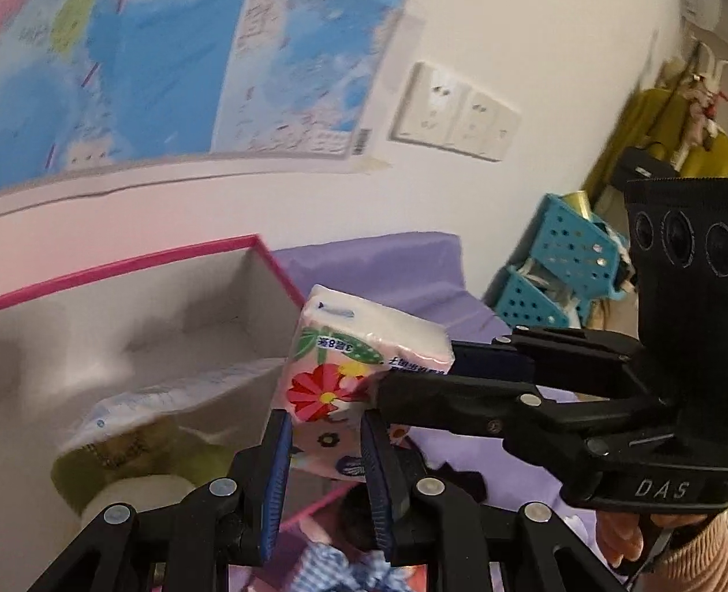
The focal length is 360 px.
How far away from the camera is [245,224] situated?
0.968 ft

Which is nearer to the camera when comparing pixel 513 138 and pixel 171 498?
pixel 171 498

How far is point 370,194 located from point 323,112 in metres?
0.124

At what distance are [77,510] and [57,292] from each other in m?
0.126

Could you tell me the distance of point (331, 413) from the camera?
11.8 cm

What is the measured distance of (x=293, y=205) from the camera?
31.8 centimetres

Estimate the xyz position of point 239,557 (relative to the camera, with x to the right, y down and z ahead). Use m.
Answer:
(-0.026, 0.057, 0.059)

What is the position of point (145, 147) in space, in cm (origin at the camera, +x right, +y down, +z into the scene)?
(-14.0, -10.2, 18.8)

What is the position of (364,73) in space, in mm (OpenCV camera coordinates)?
(5, -189, 260)

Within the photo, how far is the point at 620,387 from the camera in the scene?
123mm

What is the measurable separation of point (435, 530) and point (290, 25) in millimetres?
280

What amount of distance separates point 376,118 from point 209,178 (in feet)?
0.530

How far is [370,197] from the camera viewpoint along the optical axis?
0.378 metres

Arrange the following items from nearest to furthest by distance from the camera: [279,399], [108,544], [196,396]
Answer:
[108,544] → [279,399] → [196,396]

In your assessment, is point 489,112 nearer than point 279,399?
No

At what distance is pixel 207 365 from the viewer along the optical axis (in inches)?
10.28

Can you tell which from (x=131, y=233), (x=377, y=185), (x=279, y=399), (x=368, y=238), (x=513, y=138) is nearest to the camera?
(x=279, y=399)

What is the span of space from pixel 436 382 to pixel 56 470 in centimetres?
17.0

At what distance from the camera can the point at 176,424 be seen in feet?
0.554

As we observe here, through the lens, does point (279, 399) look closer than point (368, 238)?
Yes

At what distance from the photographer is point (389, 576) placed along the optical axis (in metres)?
0.169

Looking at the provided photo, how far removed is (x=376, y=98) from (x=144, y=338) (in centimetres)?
28.4

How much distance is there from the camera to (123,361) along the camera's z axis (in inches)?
8.99
